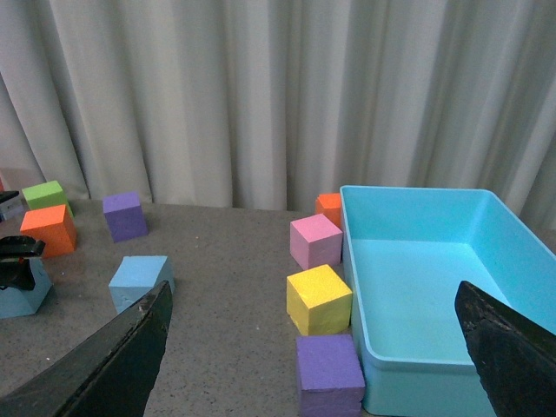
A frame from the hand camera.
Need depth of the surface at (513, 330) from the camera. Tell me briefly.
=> Approximately 77 millimeters.
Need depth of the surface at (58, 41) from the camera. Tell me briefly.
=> Approximately 585 millimeters.
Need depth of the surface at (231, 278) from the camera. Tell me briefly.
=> Approximately 522 millimeters.
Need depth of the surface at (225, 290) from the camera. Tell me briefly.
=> Approximately 500 millimeters.
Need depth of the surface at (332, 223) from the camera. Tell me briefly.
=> Approximately 536 millimeters.
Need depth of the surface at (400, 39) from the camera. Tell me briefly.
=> Approximately 570 millimeters.
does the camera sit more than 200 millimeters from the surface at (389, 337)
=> Yep.
